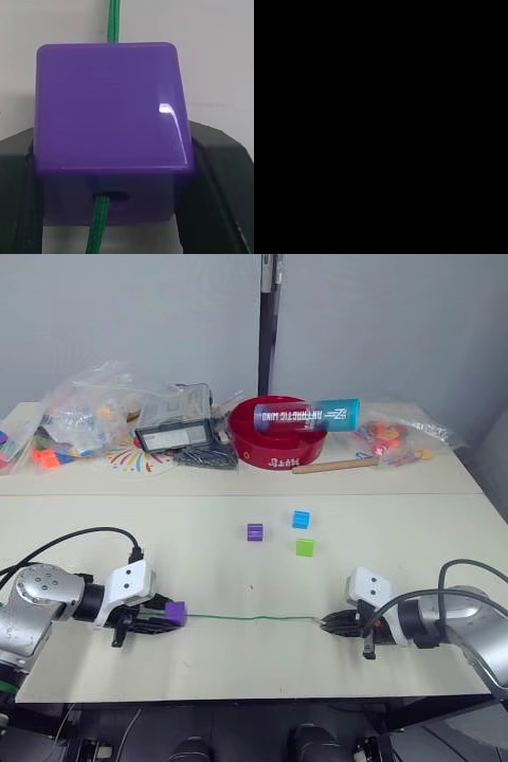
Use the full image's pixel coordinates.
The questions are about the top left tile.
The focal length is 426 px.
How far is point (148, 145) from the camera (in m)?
0.075
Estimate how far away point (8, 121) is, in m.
0.108
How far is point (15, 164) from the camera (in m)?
0.075
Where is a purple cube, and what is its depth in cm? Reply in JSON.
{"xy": [112, 124], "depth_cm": 7.8}
